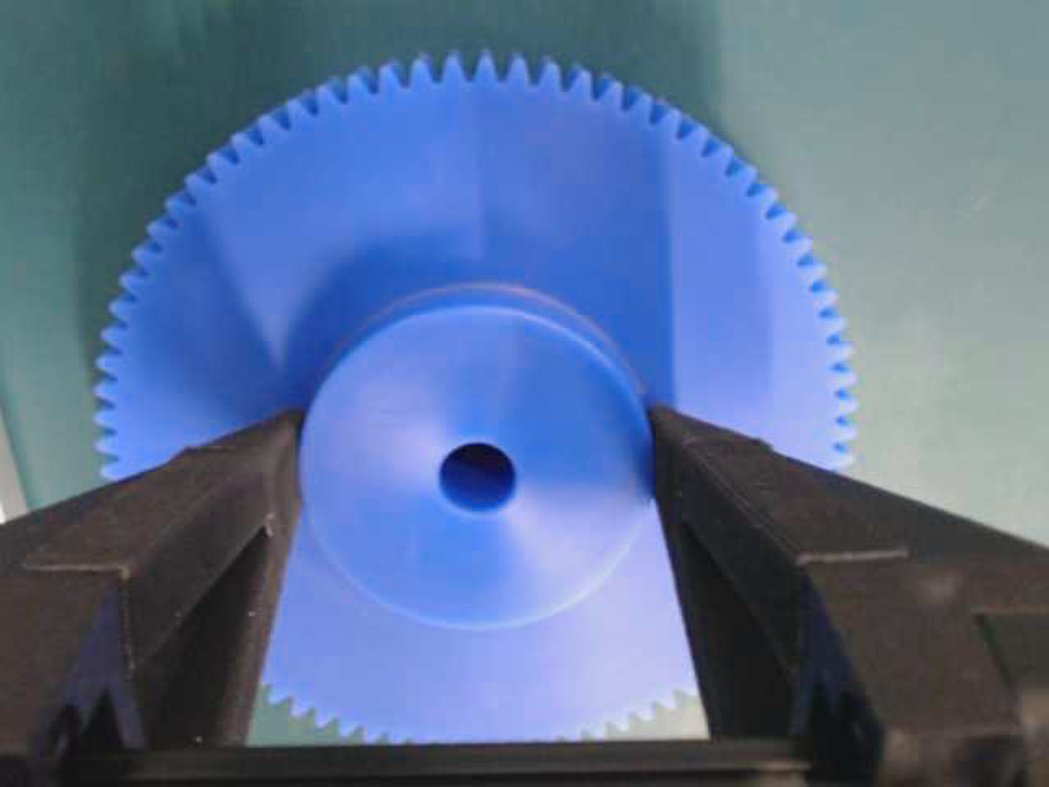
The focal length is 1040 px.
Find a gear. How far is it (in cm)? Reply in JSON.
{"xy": [464, 266], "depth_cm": 16.1}
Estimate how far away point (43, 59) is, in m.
0.161
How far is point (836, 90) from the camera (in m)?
0.165
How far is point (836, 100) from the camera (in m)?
0.166
